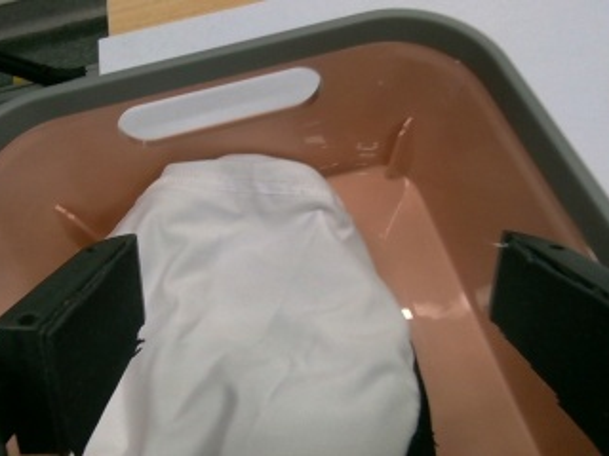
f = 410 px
Question: camera to the white cloth at column 269, row 314 distance pls
Report lengths in centimeters.
Answer: about 14 cm

Question: Give me the depth of the basin at column 440, row 122. Report lengths in centimeters.
Answer: about 18 cm

Question: what is distance of pixel column 275, row 392 to the camera
Report lengths in centimeters.
Answer: about 12 cm

Question: Distance from camera: which is greater, pixel column 183, row 335 or pixel column 491, row 217?
Answer: pixel column 491, row 217

Question: Check whether the distance from the camera to pixel column 522, row 124 is below 10 cm. Answer yes or no.
Answer: no

Question: What's the range from the camera to pixel column 259, row 295? Report lengths in centimeters.
Answer: about 14 cm

Question: The basin at column 440, row 122 from pixel column 183, row 335, distance? Report lengths in centimeters.
Answer: about 13 cm

